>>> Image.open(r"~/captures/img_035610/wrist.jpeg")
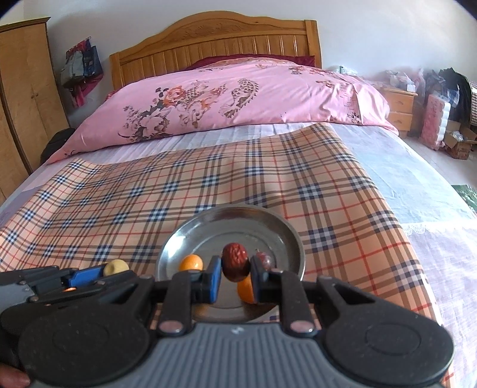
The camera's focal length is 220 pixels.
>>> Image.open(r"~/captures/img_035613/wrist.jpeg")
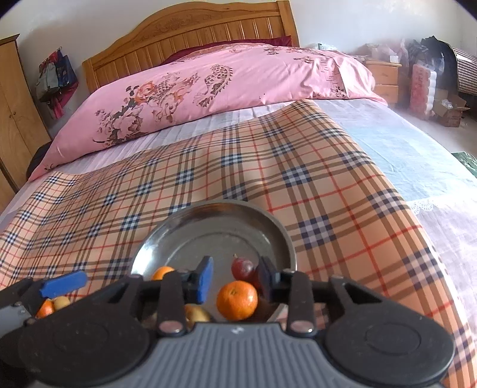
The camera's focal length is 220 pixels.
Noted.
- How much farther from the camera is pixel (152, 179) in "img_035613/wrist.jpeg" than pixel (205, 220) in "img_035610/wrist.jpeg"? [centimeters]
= 8.9
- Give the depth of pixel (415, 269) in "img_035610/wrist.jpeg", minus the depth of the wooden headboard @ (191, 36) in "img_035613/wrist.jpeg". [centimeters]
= -120.1
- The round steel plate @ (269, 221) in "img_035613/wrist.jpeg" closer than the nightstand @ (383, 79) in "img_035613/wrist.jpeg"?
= yes
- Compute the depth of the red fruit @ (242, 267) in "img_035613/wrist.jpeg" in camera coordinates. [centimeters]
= 24.2
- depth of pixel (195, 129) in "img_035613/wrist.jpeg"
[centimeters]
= 67.4
